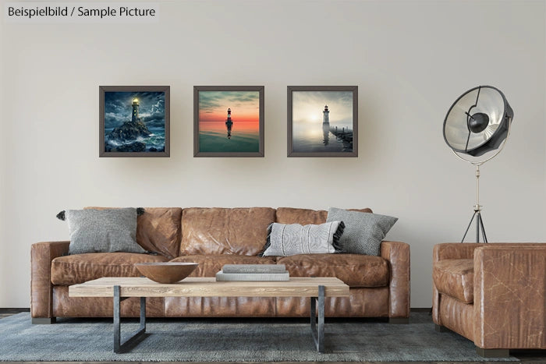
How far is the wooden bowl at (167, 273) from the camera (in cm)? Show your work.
Edge pixels: (136, 268), (198, 265)
Real size ≈ 32.3 cm
Apparent size = sqrt((198 - 136)^2 + (268 - 265)^2) = 62 px
Focal length ≈ 590 px
Depth = focal length * real size / apparent size = 590 * 32.3 / 62 = 307.4 cm
